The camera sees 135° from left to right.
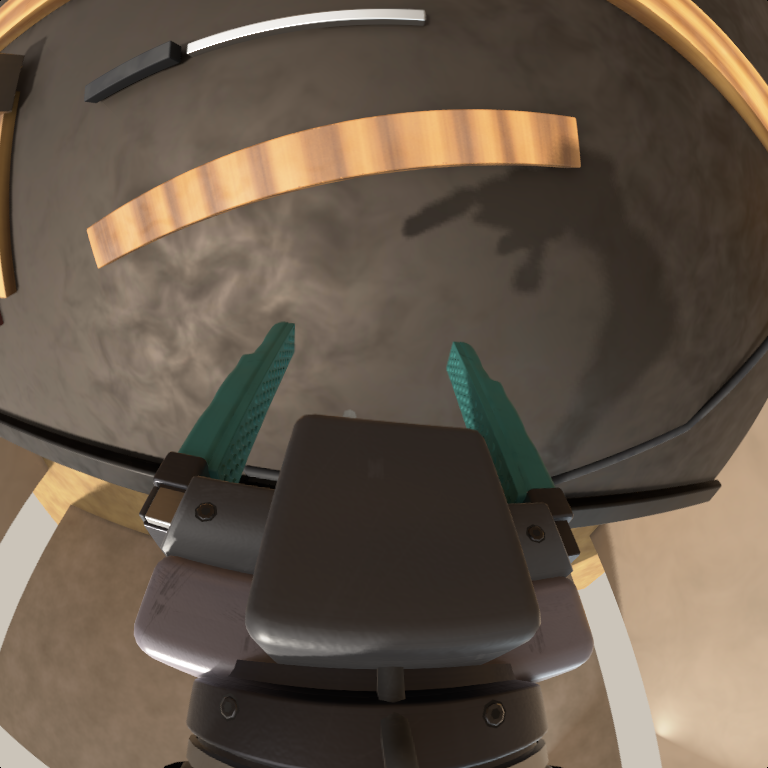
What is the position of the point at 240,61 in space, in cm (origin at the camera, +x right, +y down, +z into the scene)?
(-13.1, -29.5, 17.3)

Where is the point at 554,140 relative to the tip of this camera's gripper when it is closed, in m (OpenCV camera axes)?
(0.153, -0.191, 0.033)

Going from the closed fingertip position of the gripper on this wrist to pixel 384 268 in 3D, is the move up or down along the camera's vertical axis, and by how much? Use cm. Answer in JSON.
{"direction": "up", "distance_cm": 8.9}

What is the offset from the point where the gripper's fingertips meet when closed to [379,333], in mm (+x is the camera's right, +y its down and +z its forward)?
(1, -32, 163)

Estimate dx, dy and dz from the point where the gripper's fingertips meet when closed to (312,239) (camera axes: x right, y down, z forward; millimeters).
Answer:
(-60, -114, 110)

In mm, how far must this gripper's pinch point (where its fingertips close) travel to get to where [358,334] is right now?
168

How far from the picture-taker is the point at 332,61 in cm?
18.3

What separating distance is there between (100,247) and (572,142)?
47.6cm

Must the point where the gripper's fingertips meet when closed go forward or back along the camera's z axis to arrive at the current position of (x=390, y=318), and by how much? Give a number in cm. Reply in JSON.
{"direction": "forward", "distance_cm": 15.5}

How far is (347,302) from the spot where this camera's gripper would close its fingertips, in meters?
0.160

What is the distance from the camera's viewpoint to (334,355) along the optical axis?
13.52 inches

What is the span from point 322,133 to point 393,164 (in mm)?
64

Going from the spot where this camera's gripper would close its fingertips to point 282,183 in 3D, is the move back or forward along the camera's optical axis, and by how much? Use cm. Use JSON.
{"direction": "forward", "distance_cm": 5.8}

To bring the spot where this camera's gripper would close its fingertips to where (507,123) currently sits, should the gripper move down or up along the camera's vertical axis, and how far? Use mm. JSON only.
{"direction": "up", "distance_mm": 196}

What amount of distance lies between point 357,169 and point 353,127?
0.037m

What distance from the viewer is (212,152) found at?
0.730 feet

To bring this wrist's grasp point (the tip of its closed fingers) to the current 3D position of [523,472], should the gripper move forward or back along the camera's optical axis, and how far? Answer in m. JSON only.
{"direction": "back", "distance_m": 0.079}

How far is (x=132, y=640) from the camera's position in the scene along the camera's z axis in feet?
4.118

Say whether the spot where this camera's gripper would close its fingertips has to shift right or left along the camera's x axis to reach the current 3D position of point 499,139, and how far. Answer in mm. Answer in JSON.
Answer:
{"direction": "right", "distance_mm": 101}

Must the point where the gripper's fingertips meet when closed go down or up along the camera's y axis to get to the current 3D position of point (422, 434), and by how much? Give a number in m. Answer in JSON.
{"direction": "down", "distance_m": 0.027}
